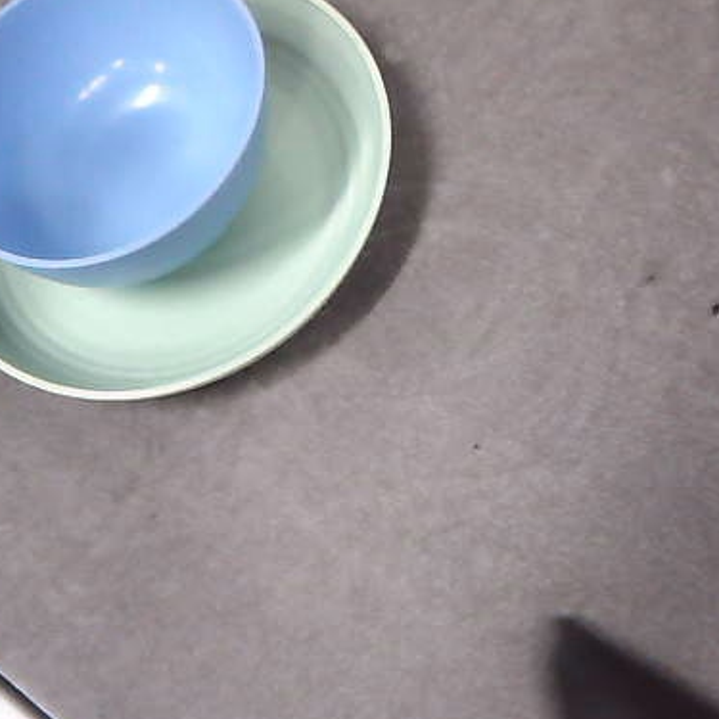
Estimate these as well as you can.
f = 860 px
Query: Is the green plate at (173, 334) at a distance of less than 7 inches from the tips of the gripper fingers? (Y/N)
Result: N
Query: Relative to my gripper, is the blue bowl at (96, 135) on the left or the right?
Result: left
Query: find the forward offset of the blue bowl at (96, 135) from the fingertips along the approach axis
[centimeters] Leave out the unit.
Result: 30.1
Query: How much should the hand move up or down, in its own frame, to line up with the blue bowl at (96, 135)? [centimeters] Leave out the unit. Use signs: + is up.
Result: 5.9
